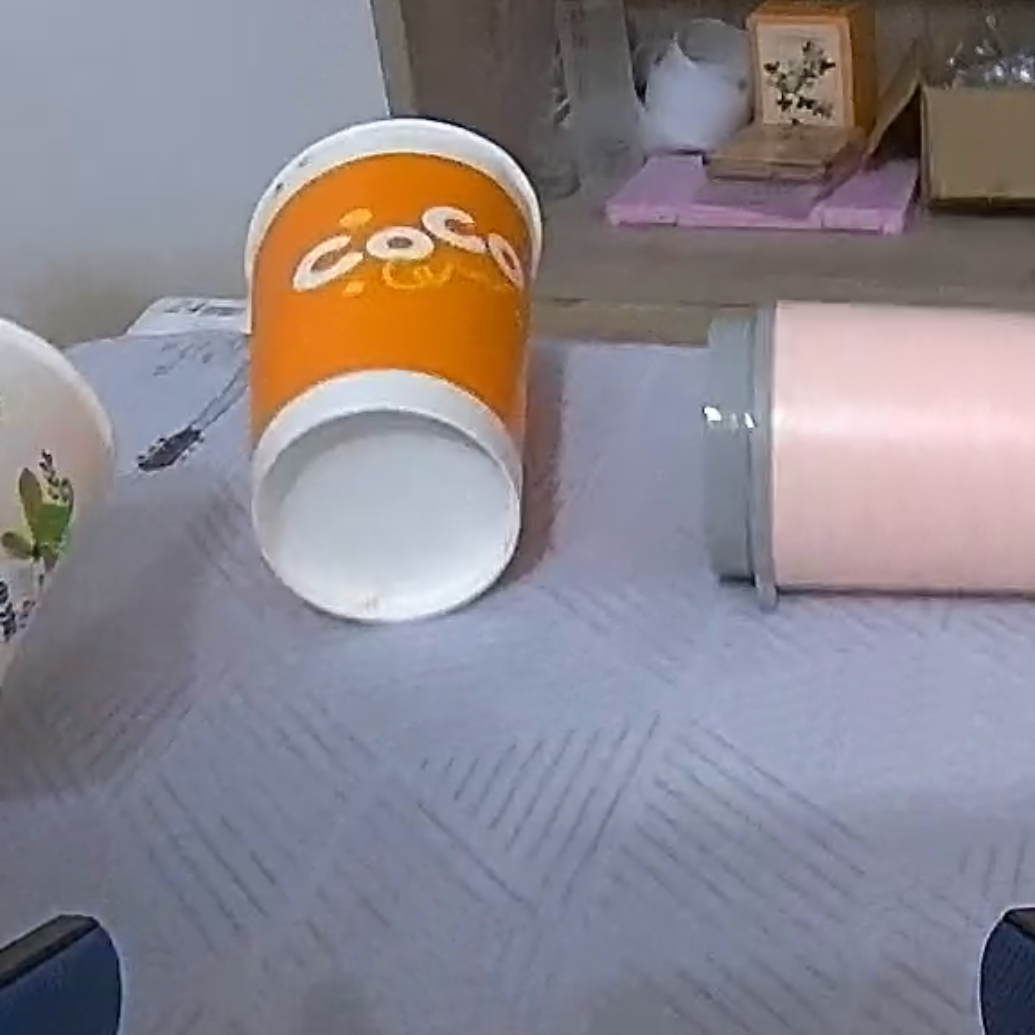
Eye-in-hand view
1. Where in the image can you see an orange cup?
(x=392, y=387)
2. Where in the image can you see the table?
(x=743, y=868)
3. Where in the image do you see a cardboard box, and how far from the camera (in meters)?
(x=1023, y=142), 0.681m
